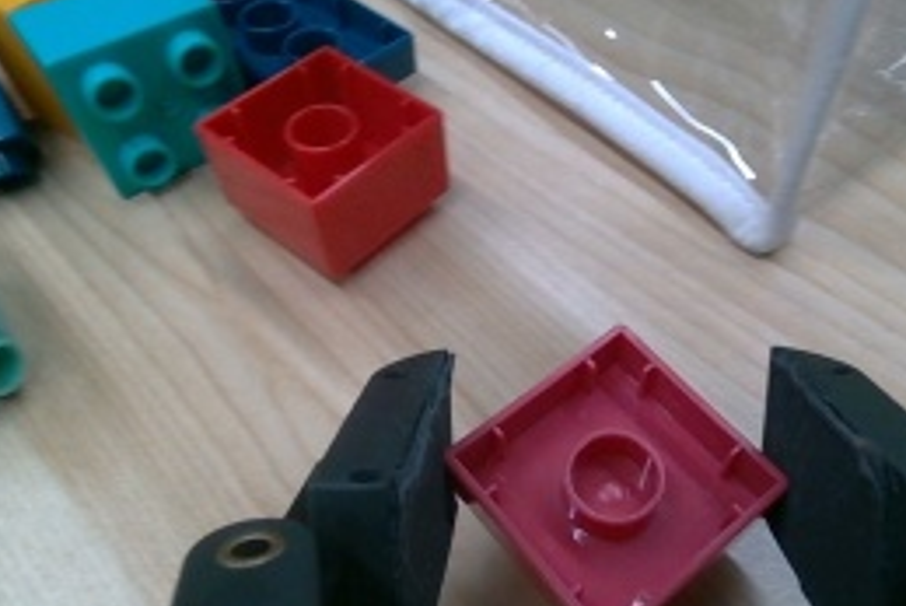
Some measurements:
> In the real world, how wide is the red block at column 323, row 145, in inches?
around 1.5 in
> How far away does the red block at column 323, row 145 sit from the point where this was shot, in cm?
around 14.2 cm
